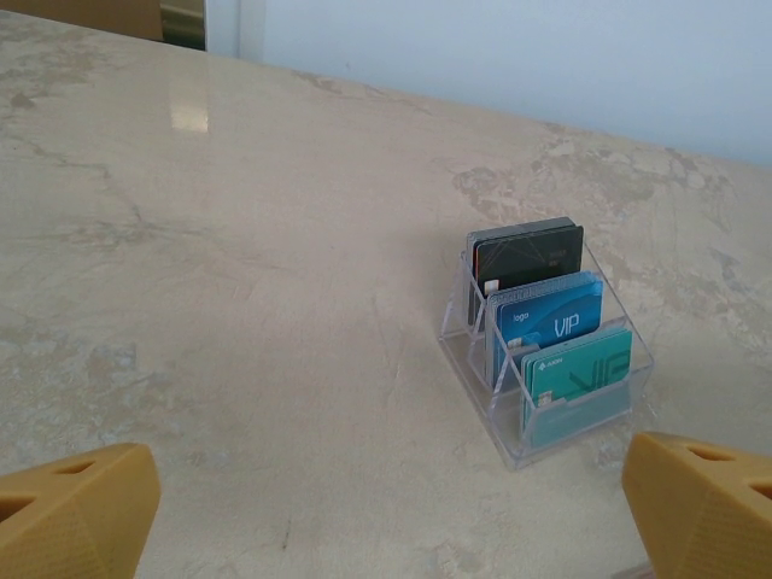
Direction to move the gripper sideways, toward the teal credit card: right.
Relative to the holder @ column 556, row 422, the teal credit card @ column 567, row 370 is, in the camera's directions, 0.8 cm to the right, 2.9 cm up and 0.6 cm forward.
